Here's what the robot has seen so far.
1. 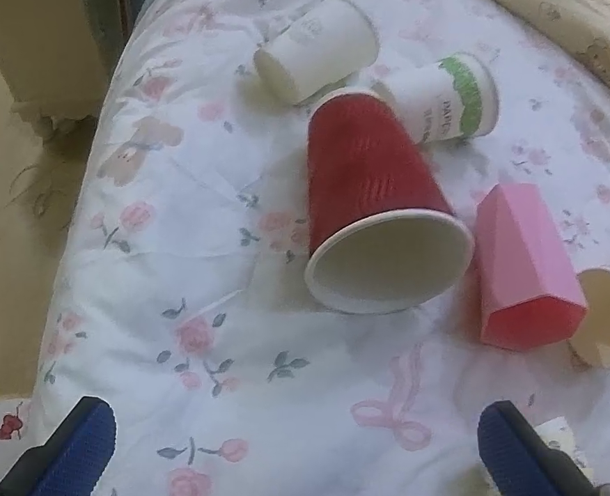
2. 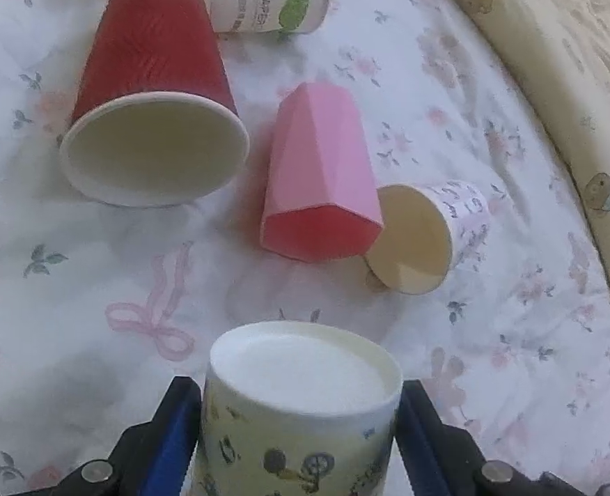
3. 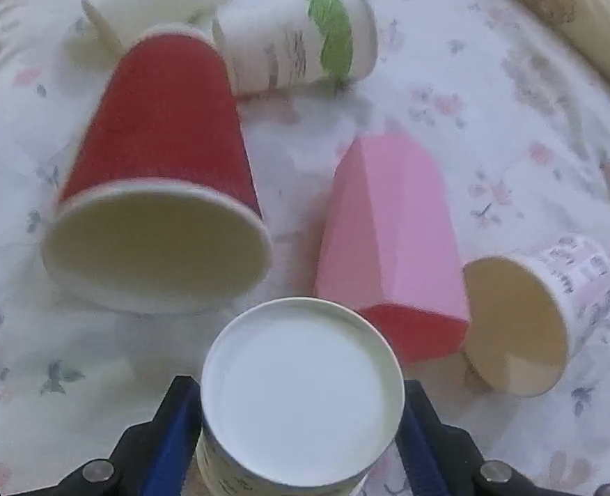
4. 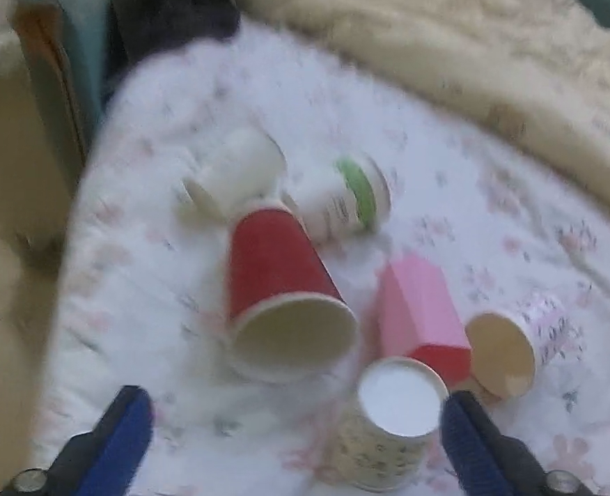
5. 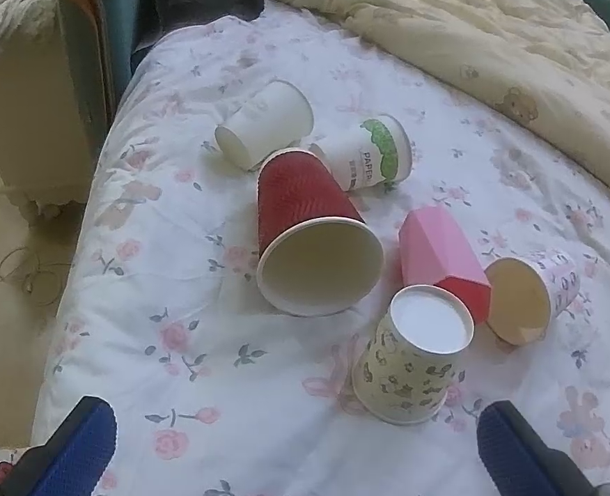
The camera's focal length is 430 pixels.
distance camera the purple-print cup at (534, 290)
284 mm
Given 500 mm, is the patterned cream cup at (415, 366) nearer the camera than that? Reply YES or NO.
YES
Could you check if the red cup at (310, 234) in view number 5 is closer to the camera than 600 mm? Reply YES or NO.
YES
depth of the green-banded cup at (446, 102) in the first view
286 mm
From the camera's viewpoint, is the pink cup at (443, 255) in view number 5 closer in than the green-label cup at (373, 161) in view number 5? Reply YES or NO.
YES
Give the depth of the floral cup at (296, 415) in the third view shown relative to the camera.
97 mm
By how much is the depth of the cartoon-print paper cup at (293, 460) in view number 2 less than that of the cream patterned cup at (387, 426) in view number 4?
127 mm
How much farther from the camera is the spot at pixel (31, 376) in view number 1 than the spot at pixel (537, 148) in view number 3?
355 mm
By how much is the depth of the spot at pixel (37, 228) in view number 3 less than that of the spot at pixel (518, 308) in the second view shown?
167 mm
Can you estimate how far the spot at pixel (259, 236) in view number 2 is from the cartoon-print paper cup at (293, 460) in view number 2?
174 mm
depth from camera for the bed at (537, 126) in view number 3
303 mm
